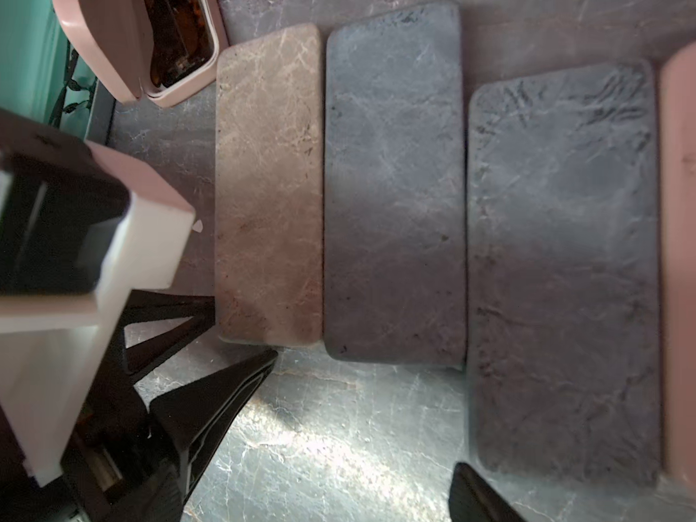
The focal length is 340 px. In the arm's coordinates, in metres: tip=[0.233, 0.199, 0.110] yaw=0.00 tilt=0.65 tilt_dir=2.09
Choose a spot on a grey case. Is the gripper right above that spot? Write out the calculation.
Grey case: pixel (394, 209)
Spot straight below the gripper: (377, 409)
Error right in the image: about 0.015 m
Error up in the image: about 0.095 m
Image right, in the arm's axes = (cos(yaw), sin(yaw)) = (cos(0.00), sin(0.00)) = (1.000, 0.000)
Image up, in the arm's axes = (-sin(yaw), cos(yaw)) = (0.000, 1.000)
Move = error right * image right + error up * image up = 0.015 * (1.000, 0.000) + 0.095 * (0.000, 1.000) = (0.015, 0.095) m
Target = tip + move = (0.233, 0.199) + (0.015, 0.095) = (0.248, 0.294) m
Length of the move = sqrt(0.015^2 + 0.095^2) = 0.096 m
Lined up (within 0.02 m)? 0.096 >= 0.02, so no
